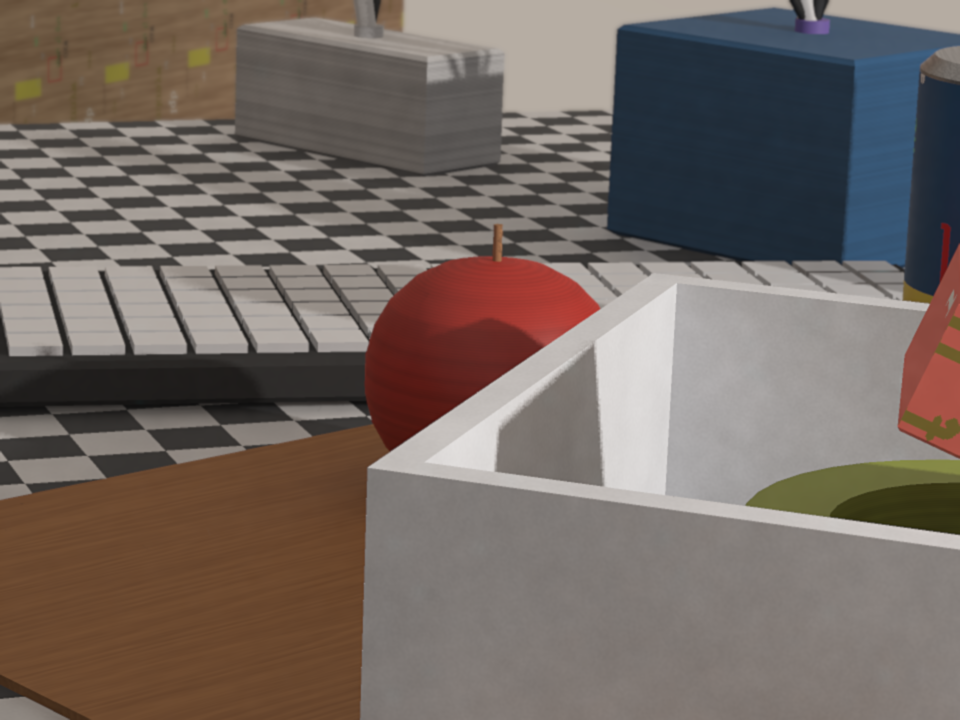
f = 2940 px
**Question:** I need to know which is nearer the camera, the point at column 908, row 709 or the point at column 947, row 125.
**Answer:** point at column 908, row 709

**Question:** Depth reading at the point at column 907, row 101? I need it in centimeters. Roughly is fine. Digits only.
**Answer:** 113

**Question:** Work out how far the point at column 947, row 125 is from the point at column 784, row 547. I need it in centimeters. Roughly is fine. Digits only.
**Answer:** 30

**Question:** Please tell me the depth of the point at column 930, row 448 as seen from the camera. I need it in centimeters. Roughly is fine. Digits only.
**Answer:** 74

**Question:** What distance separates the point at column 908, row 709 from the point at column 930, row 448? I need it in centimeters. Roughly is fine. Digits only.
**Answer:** 19

